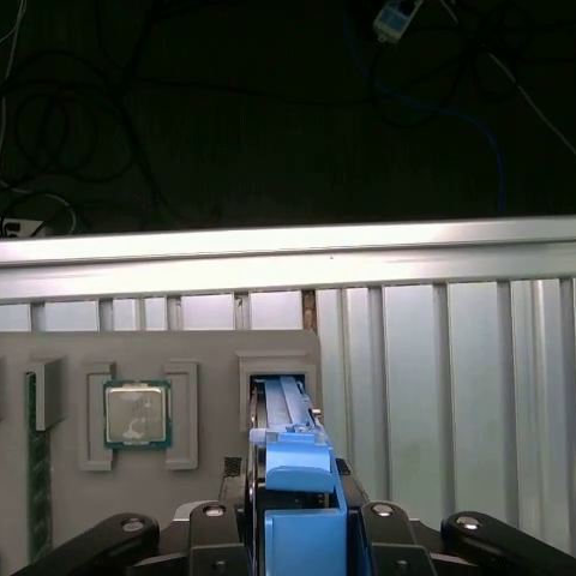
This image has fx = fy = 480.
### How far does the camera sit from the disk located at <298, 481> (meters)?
0.124 meters, roughly.

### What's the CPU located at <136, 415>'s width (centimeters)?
3.6 centimeters

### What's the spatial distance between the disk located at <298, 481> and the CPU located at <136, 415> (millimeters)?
roughly 157 millimeters

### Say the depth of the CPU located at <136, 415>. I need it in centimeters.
Close to 25.9 centimeters.

